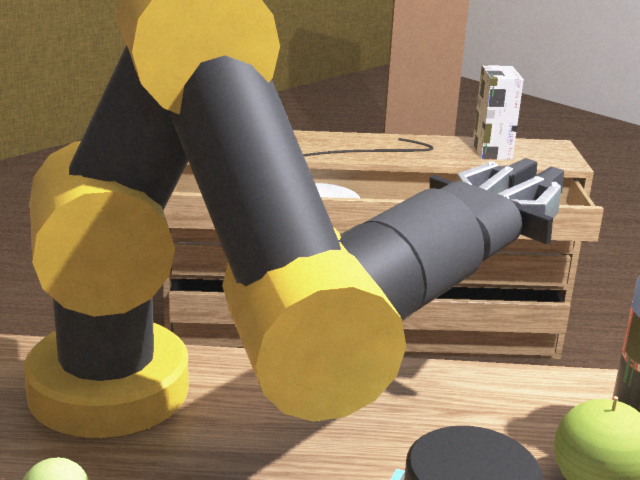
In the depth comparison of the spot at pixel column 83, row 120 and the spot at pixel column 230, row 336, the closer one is the spot at pixel column 230, row 336.
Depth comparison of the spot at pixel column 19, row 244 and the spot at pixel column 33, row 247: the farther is the spot at pixel column 19, row 244.
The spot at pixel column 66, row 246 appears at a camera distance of 622 millimeters.
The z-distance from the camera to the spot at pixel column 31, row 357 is 712 millimeters.
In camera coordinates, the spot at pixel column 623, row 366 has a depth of 687 millimeters.
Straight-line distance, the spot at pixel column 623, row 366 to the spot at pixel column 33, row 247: 415 millimeters.
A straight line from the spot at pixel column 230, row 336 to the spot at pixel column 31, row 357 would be 1321 millimeters long.
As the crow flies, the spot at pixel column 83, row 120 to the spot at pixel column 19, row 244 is 807 millimeters.
